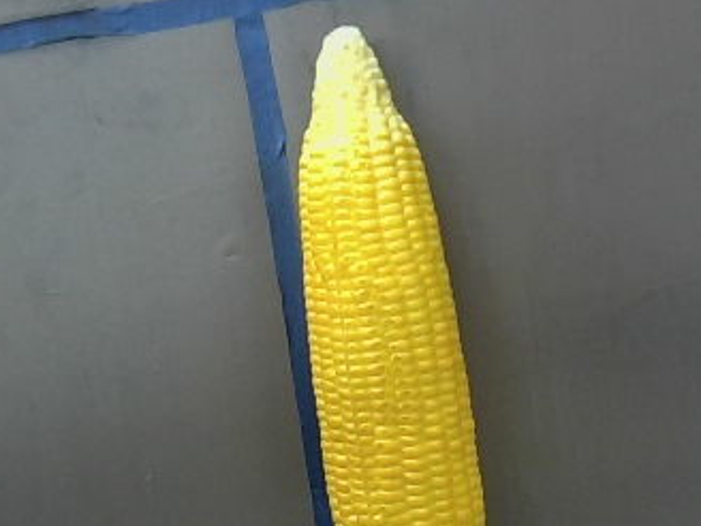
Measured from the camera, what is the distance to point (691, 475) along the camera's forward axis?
346mm

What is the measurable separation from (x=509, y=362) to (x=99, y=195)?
0.156 m

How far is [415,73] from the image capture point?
0.337 meters

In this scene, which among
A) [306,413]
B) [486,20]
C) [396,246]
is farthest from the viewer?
[306,413]

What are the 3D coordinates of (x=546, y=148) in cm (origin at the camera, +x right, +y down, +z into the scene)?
(6.5, -3.8, 33.6)

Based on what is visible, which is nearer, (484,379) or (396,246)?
(396,246)

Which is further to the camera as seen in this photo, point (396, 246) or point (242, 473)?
point (242, 473)

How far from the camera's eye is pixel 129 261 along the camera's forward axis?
0.352 meters

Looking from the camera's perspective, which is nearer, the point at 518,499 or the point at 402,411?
the point at 402,411

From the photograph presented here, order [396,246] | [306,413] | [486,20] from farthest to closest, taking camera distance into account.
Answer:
[306,413]
[486,20]
[396,246]

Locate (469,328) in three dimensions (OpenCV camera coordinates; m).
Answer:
(0.041, 0.023, 0.346)

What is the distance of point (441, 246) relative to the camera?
317 millimetres

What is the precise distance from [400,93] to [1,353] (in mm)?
173

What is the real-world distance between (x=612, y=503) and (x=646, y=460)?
0.020 m

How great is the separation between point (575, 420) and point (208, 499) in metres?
0.137

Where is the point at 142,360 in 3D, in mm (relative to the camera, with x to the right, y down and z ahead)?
(-76, 35, 356)

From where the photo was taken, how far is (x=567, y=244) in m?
0.340

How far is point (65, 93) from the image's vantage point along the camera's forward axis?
1.137ft

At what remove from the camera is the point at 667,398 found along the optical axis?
0.343 metres

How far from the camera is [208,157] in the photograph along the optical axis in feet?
1.135

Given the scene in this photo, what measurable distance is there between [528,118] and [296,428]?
0.444ft

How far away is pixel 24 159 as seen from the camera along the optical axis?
350 mm

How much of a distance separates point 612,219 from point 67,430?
8.25 inches
